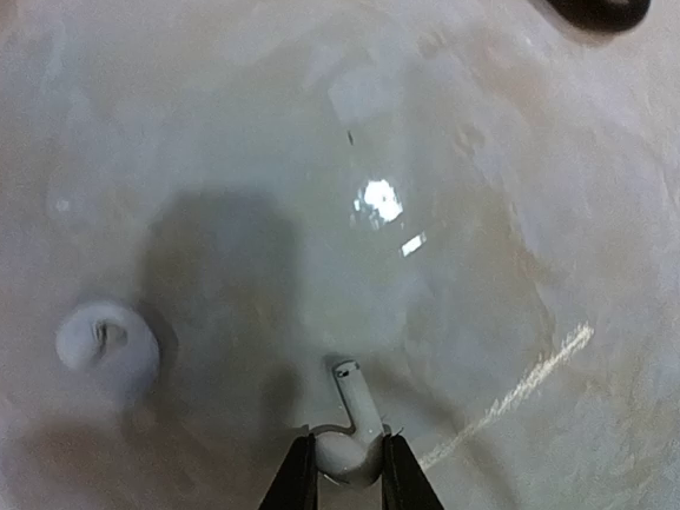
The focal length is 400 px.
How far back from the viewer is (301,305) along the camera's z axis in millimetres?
95

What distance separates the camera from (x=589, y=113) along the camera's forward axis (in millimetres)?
101

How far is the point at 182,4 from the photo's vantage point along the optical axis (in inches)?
3.51

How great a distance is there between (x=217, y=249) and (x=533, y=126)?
3.54 inches

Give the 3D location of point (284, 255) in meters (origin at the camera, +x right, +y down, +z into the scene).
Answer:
(-0.013, 0.000, 0.095)

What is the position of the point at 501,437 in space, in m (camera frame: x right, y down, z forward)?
(0.047, 0.053, 0.102)

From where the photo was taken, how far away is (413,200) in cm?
9.7

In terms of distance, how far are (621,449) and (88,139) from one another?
195 millimetres

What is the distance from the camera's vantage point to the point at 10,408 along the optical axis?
3.50 inches

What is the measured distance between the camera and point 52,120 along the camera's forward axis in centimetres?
8.7

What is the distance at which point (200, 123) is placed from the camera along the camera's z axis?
0.300 ft

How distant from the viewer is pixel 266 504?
0.210 feet

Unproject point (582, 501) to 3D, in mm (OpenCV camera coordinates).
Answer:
(86, 89, 107)

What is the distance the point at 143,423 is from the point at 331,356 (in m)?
0.055

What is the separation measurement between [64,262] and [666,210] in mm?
185

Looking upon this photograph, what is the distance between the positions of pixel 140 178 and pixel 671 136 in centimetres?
16.9

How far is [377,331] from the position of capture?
0.097 m

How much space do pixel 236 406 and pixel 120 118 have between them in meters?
0.080
